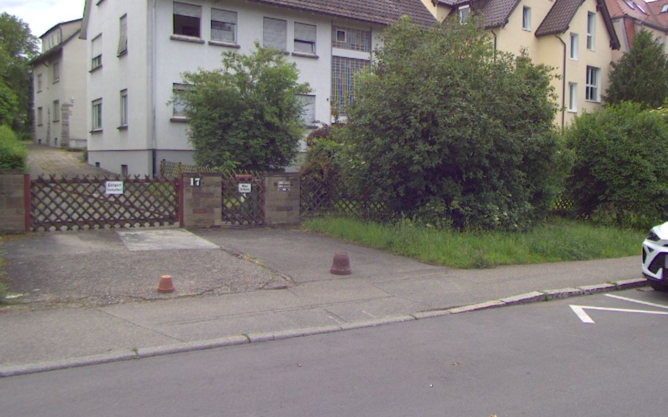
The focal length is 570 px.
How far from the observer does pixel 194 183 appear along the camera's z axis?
12305mm

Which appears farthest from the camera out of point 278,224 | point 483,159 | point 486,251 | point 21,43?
point 21,43

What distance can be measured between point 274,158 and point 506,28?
606cm

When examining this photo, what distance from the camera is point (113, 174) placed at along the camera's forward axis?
44.0ft

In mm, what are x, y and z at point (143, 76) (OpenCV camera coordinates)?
(-6659, -4449, 19761)

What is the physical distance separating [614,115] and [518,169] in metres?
4.28

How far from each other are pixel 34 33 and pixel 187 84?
38.1m

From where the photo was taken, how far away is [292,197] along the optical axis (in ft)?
38.6

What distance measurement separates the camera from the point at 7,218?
22.3 ft

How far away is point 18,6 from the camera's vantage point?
7428cm

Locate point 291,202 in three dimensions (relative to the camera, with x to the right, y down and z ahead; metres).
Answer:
(-0.81, -0.12, 10.99)

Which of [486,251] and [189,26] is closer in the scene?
[486,251]

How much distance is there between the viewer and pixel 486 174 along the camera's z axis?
11.8 metres

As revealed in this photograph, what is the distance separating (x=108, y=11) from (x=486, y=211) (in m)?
20.3

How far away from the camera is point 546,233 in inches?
374

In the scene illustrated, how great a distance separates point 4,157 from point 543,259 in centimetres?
947

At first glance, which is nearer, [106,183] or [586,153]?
[106,183]

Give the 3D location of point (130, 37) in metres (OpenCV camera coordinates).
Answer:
(-7.65, -6.18, 21.13)

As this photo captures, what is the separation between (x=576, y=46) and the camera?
1319 inches

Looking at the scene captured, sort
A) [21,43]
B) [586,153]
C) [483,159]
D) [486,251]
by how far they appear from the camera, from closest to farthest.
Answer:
[486,251], [483,159], [586,153], [21,43]

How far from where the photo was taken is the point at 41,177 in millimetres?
11002

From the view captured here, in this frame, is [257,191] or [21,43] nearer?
[257,191]

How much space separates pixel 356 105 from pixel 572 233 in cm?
511
